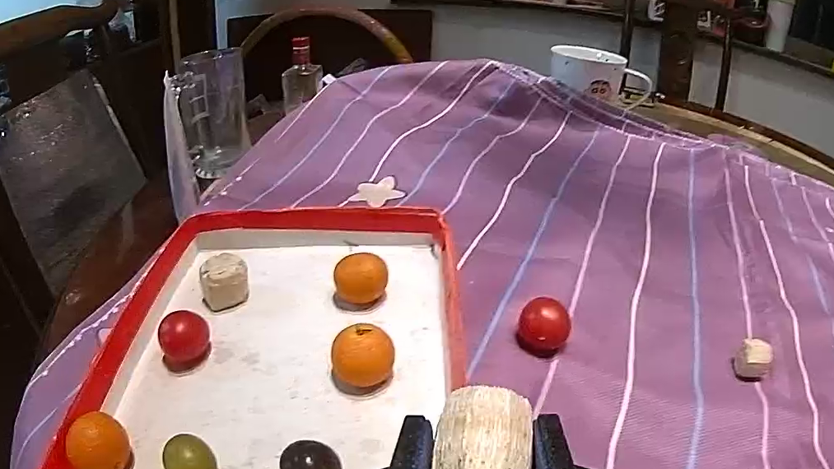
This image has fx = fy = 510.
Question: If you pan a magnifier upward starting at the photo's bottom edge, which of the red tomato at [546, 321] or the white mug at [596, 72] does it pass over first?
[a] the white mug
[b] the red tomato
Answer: [b]

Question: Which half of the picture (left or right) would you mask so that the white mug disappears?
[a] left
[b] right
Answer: [b]

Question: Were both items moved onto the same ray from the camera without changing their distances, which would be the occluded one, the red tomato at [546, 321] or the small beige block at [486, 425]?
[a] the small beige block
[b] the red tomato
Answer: [b]

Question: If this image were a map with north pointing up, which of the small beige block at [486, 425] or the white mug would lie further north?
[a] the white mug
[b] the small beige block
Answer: [a]

